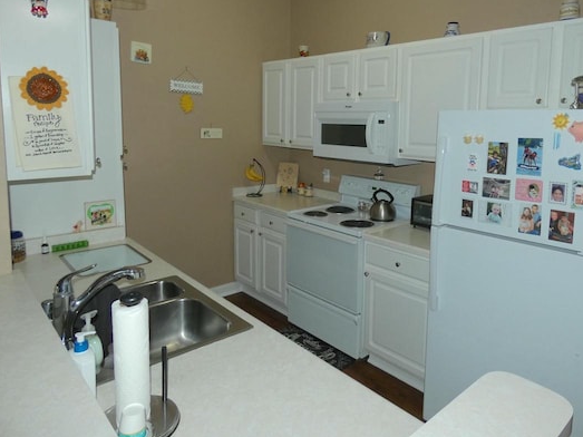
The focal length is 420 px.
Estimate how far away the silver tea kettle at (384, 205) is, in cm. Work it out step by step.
Edges: (381, 188), (381, 222)
Real size ≈ 24.4 cm
Size in the image = 222 − 188 = 34 px
Depth = focal length × real size / size in the image = 420 × 24.4 / 34 = 301.4 cm
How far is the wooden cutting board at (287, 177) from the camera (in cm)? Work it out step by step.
Edges: (287, 162), (287, 189)
Real size ≈ 25.7 cm
Size in the image = 189 − 162 = 27 px
Depth = focal length × real size / size in the image = 420 × 25.7 / 27 = 399.8 cm
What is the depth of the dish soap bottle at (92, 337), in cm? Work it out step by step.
Edges: (87, 312), (98, 373)
Real size ≈ 15.6 cm
Size in the image = √((98 − 87)² + (373 − 312)²) = 62 px
Depth = focal length × real size / size in the image = 420 × 15.6 / 62 = 105.7 cm
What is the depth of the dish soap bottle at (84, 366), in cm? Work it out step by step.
Edges: (74, 340), (96, 393)
Real size ≈ 12.3 cm
Size in the image = √((96 − 74)² + (393 − 340)²) = 57 px
Depth = focal length × real size / size in the image = 420 × 12.3 / 57 = 90.6 cm
